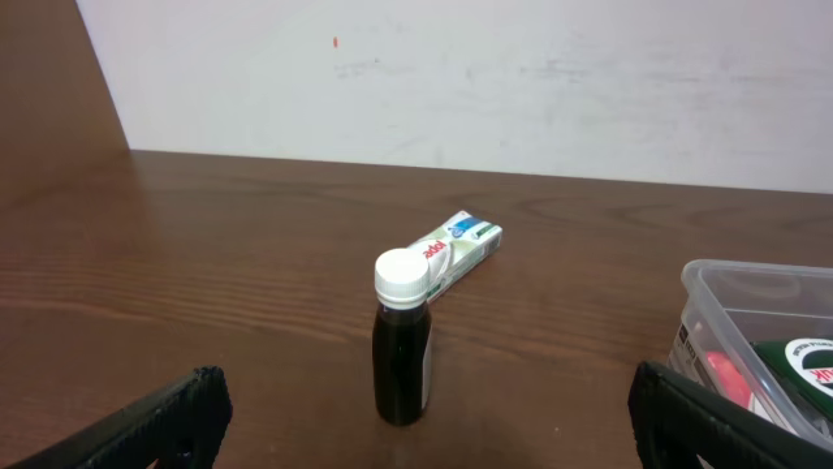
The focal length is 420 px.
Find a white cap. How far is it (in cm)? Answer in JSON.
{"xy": [404, 278], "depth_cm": 22.6}
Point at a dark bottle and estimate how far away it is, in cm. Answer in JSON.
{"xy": [404, 317], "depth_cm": 23.4}
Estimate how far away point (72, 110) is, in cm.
57.0
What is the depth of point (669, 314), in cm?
36.3
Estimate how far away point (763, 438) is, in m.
0.06
